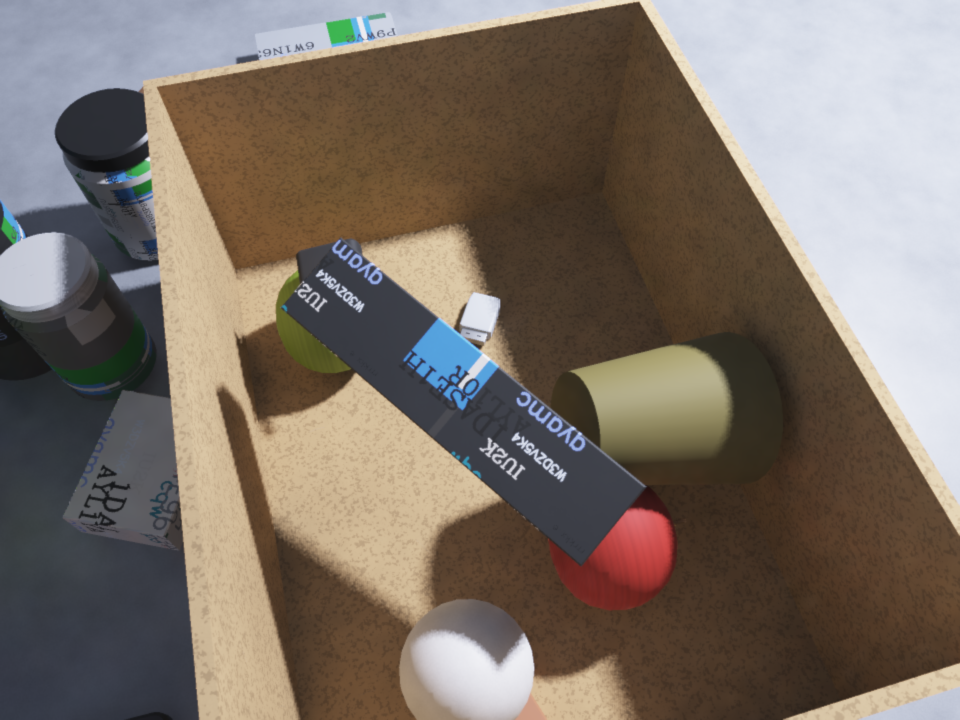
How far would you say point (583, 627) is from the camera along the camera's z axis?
0.46 metres

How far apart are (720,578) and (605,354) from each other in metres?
0.16

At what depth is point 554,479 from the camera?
351 mm

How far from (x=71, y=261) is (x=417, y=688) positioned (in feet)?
1.00

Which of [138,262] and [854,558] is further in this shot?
[138,262]

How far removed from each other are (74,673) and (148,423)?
146mm

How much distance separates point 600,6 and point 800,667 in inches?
15.76

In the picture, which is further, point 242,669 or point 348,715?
point 348,715

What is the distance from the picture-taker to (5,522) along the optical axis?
19.26 inches

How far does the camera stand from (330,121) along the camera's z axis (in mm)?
494

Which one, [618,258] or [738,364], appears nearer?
[738,364]

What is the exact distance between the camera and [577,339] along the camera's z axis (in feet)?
1.82

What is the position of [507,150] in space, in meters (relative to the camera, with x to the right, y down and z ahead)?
(0.019, -0.147, 0.557)

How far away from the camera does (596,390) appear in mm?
394

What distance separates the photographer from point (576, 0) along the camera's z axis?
0.75 meters

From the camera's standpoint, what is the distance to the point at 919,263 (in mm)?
592

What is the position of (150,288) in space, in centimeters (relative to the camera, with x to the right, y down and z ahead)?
(-24.0, -5.2, 57.9)

